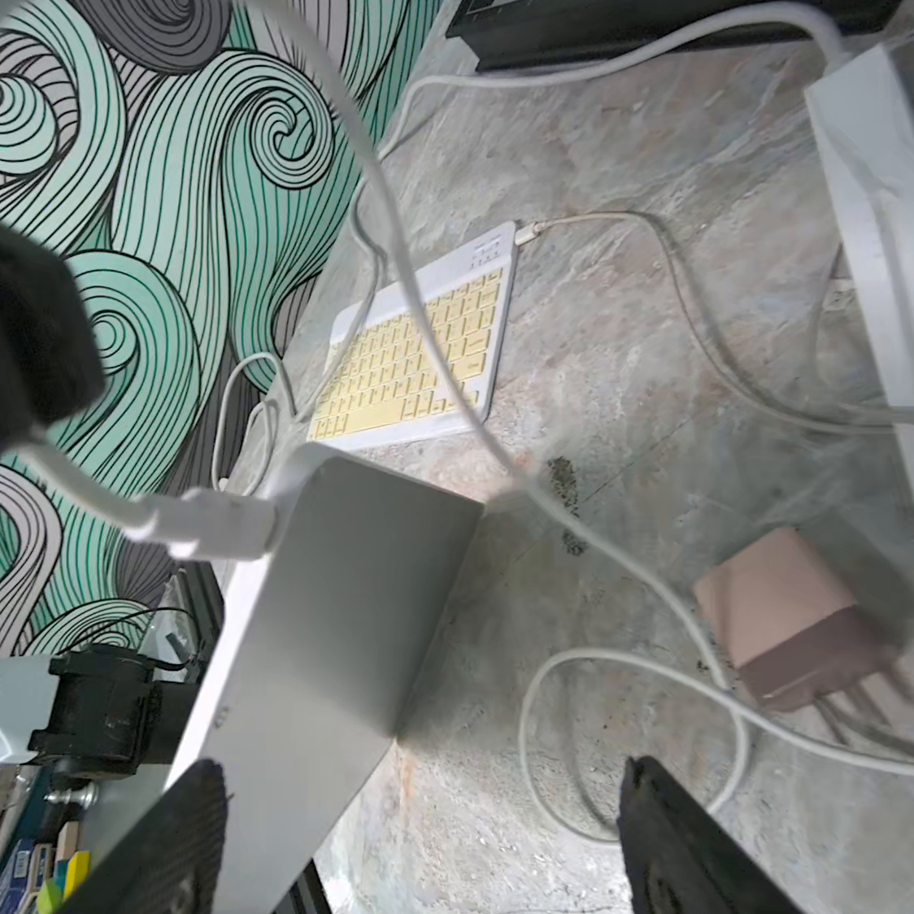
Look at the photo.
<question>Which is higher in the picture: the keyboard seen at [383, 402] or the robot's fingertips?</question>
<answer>The keyboard seen at [383, 402]</answer>
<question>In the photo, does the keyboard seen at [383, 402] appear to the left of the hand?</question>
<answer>Yes</answer>
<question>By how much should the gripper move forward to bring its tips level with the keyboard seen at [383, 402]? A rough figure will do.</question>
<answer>37cm</answer>
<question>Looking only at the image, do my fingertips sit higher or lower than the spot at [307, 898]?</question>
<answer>Higher</answer>
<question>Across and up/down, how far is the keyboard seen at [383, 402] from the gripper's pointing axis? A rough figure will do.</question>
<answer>Left 3cm / down 6cm</answer>
